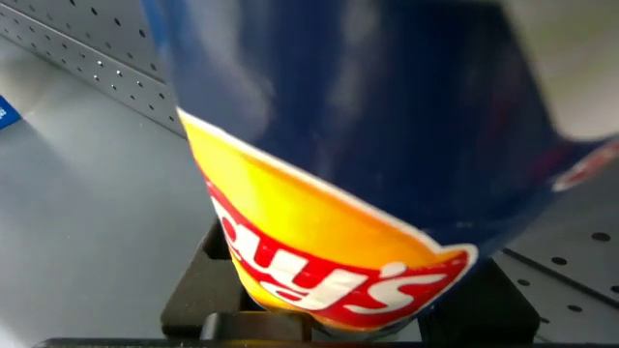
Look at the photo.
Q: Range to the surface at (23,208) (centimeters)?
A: Its depth is about 26.3 centimeters.
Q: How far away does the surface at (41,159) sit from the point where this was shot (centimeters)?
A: It's roughly 29.4 centimeters from the lens.
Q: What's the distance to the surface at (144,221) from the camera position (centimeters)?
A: Estimated at 25.9 centimeters.
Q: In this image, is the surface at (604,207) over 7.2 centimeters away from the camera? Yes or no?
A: yes
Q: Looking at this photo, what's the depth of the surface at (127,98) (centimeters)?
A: Roughly 27.8 centimeters.
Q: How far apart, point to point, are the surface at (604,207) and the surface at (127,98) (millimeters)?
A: The distance is about 329 millimeters.
